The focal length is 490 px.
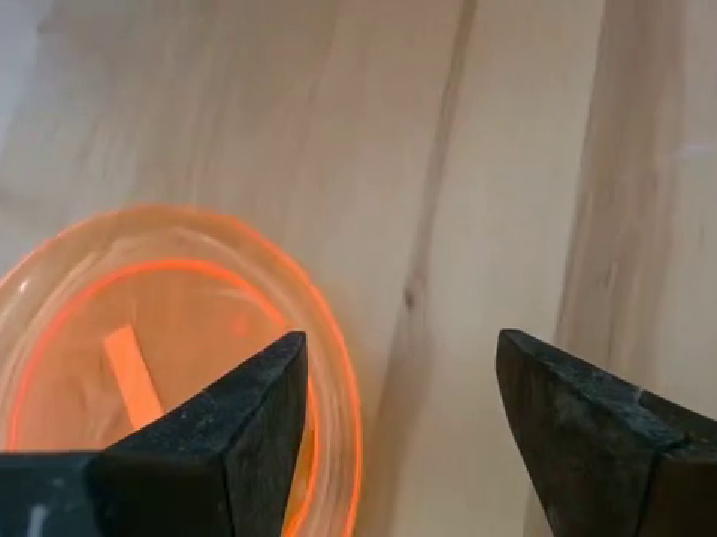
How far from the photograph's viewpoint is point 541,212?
0.508ft

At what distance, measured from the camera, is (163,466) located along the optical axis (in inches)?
1.75

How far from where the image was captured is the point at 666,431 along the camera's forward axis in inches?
2.42

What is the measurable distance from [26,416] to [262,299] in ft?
0.33

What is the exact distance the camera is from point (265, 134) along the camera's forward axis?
0.599 ft

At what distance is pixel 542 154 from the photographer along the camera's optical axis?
15.9 centimetres

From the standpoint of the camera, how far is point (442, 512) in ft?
0.47

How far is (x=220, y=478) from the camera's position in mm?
58

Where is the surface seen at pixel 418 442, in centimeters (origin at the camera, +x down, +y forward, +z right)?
(5.4, 14.8, 1.9)

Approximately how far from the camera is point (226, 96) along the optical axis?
190mm

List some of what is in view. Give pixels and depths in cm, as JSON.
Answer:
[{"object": "orange plate", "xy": [147, 358], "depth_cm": 17.1}]

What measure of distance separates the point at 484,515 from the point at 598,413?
0.09 m

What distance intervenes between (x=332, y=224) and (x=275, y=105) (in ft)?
0.18

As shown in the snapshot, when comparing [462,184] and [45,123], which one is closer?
[462,184]

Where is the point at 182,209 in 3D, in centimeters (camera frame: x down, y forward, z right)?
(-2.2, 18.3, -6.6)

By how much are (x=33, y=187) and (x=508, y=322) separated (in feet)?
0.65

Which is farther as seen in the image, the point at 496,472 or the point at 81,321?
the point at 81,321

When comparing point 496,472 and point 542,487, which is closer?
point 542,487
